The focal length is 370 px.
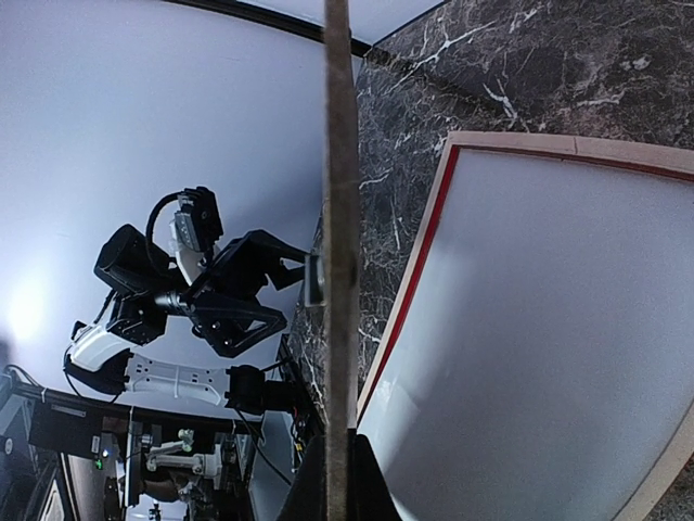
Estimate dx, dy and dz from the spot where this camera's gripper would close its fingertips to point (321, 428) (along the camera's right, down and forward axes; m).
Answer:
(-0.027, 0.230, 0.493)

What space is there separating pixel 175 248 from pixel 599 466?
37.5 centimetres

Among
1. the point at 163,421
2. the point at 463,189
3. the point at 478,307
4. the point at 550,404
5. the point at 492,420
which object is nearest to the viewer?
the point at 550,404

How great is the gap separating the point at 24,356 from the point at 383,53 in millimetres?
1099

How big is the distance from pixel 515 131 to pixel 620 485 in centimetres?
30.3

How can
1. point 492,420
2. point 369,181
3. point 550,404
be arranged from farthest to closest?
point 369,181 > point 492,420 > point 550,404

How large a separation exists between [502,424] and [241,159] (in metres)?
0.71

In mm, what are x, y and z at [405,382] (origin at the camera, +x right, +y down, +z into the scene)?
(75, 134, 394)

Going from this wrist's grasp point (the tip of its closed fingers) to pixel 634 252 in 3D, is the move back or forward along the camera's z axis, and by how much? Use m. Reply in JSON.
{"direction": "forward", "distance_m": 0.095}

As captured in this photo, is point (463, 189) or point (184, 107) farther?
point (184, 107)

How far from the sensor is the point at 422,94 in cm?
48.6

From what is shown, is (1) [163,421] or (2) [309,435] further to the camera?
(1) [163,421]

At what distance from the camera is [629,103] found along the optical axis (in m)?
0.20

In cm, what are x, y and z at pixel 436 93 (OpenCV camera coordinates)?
(13.2, -22.3, 44.9)

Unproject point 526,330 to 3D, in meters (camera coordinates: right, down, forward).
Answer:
(0.150, 0.055, 0.265)

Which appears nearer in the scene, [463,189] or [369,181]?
[463,189]

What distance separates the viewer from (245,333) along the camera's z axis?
1.044 ft

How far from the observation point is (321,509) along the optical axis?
6.2 centimetres

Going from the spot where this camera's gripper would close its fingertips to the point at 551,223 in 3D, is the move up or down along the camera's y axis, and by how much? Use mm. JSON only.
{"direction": "up", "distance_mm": 82}

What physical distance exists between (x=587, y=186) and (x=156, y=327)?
0.45m

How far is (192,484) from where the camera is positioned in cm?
132.5

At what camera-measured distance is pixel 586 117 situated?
0.23 meters

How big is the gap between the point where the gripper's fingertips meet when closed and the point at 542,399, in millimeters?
213

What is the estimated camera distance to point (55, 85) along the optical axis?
0.59 m

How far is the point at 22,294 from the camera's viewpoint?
2.179 ft

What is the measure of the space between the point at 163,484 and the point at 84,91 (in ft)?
4.77

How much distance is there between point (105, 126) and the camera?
2.164ft
